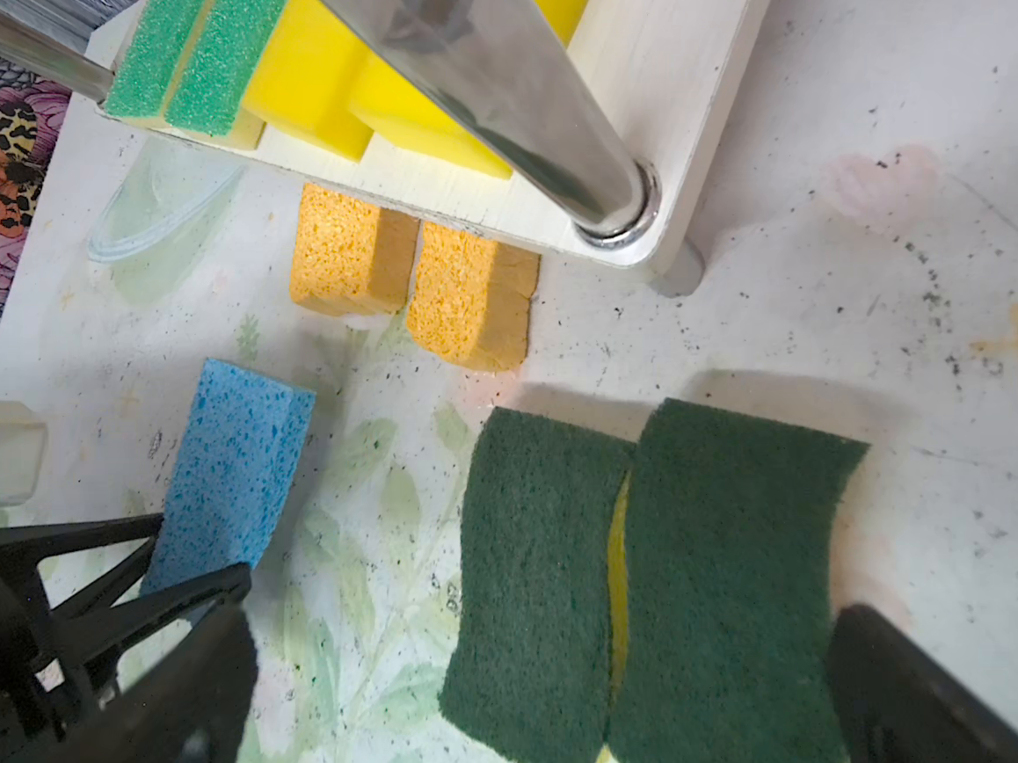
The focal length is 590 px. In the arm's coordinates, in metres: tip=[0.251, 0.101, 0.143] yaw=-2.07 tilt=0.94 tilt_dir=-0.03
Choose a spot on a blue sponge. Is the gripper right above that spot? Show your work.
Blue sponge: at (240, 465)
Going straight down, the gripper lands at: (722, 581)
Gap right in the picture ≈ -0.219 m
Gap up in the picture ≈ 0.041 m
Picture right, in the arm's axes = (cos(yaw), sin(yaw)) = (cos(-2.07), sin(-2.07)) = (-0.479, -0.878)
Picture up, in the arm's axes = (-sin(yaw), cos(yaw)) = (0.878, -0.479)
Move = gap right * picture right + gap up * picture up = -0.219 * (-0.479, -0.878) + 0.041 * (0.878, -0.479) = (0.141, 0.173) m
Target = tip + move = (0.251, 0.101) + (0.141, 0.173) = (0.392, 0.274) m
Distance to move = sqrt(0.141^2 + 0.173^2) = 0.223 m
Lined up (within 0.02 m)? 0.223 >= 0.02, so no
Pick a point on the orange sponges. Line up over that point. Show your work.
Orange sponges: at (344, 254)
Going straight down, the gripper lands at: (722, 581)
Gap right in the picture ≈ -0.180 m
Gap up in the picture ≈ 0.140 m
Picture right, in the arm's axes = (cos(yaw), sin(yaw)) = (cos(-2.07), sin(-2.07)) = (-0.479, -0.878)
Picture up, in the arm's axes = (-sin(yaw), cos(yaw)) = (0.878, -0.479)
Move = gap right * picture right + gap up * picture up = -0.180 * (-0.479, -0.878) + 0.140 * (0.878, -0.479) = (0.209, 0.091) m
Target = tip + move = (0.251, 0.101) + (0.209, 0.091) = (0.460, 0.192) m
Distance to move = sqrt(0.209^2 + 0.091^2) = 0.228 m
Lined up already (within 0.02 m)? 0.228 >= 0.02, so no
